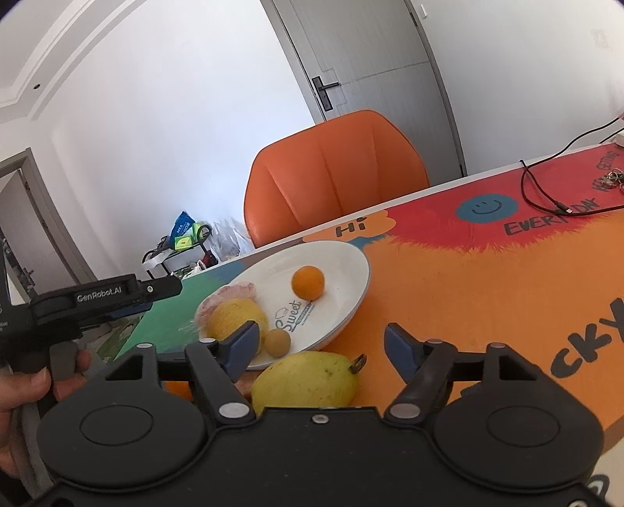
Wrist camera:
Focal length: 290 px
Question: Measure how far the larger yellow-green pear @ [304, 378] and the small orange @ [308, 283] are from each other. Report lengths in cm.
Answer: 14.2

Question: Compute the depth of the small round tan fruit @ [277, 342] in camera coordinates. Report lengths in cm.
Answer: 26.2

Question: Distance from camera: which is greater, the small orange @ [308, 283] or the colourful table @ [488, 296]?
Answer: small orange

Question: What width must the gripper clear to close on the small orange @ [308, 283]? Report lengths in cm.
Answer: 3.7

